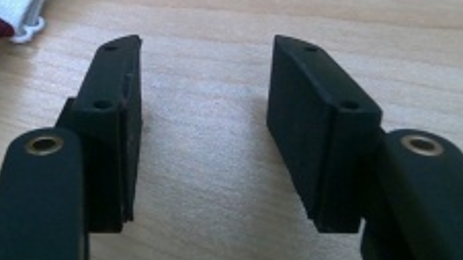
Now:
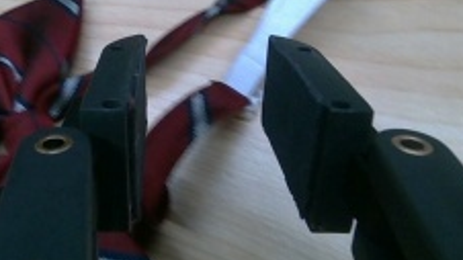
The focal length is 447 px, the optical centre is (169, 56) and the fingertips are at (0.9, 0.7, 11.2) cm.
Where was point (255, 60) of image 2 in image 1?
out of view
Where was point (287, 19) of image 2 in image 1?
out of view
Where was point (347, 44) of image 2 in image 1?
out of view
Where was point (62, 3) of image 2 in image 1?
out of view
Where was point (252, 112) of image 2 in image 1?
[31, 46]
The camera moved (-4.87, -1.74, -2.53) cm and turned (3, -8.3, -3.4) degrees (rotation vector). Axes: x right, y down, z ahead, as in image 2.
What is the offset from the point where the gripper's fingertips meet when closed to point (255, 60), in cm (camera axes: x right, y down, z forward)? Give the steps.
Match in image 1: out of view, so can't triangulate
Estimated depth ≈ 14.8 cm
Right of the camera = (x − centre x) × depth ÷ focal length = (255 − 169) × 14.8 ÷ 447 = 2.8 cm
Down from the camera = (y − centre y) × depth ÷ focal length = (60 − 56) × 14.8 ÷ 447 = 0.1 cm
From the fingertips = (right, down, depth) − fingertips = (2.8, 0.1, 14.8) − (0.9, 0.7, 11.2) = (1.9, -0.6, 3.6) cm
Between the fingers? no
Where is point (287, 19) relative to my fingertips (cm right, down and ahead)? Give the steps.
Match in image 1: out of view, so can't triangulate
Estimated depth ≈ 14.9 cm
Right of the camera = (x − centre x) × depth ÷ focal length = (287 − 169) × 14.9 ÷ 447 = 3.9 cm
Down from the camera = (y − centre y) × depth ÷ focal length = (19 − 56) × 14.9 ÷ 447 = -1.2 cm
From the fingertips = (right, down, depth) − fingertips = (3.9, -1.2, 14.9) − (0.9, 0.7, 11.2) = (3.0, -1.9, 3.7) cm
Between the fingers? no
